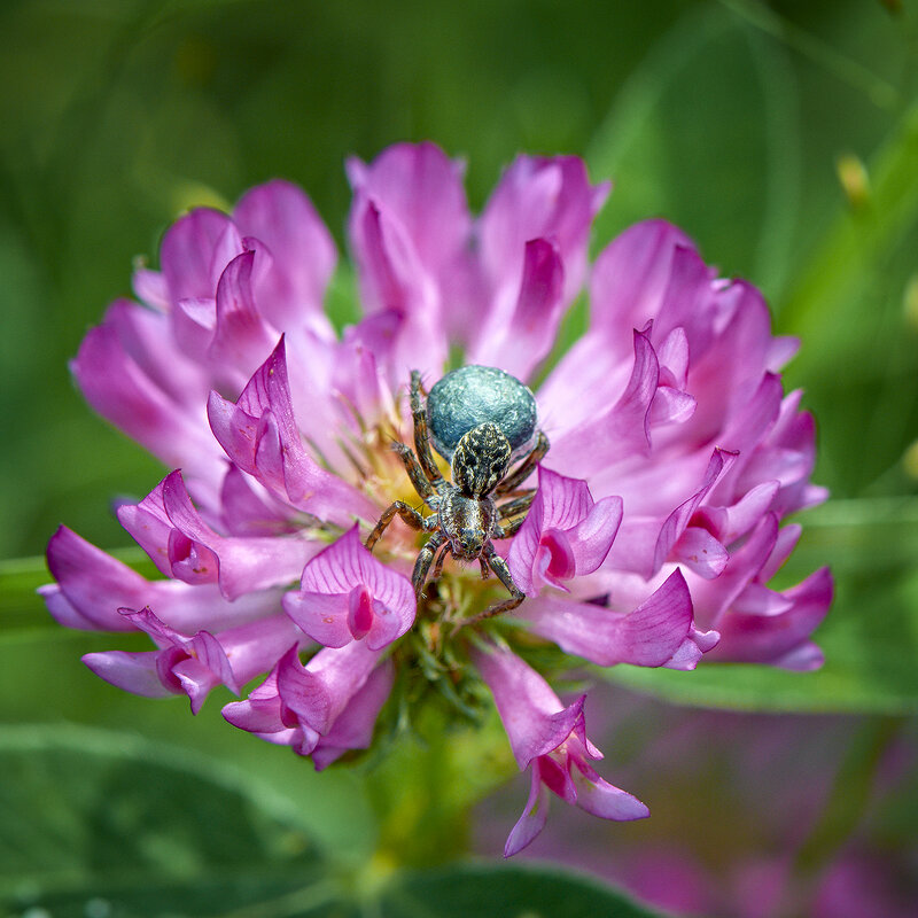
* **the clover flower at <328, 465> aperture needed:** 3 centimetres
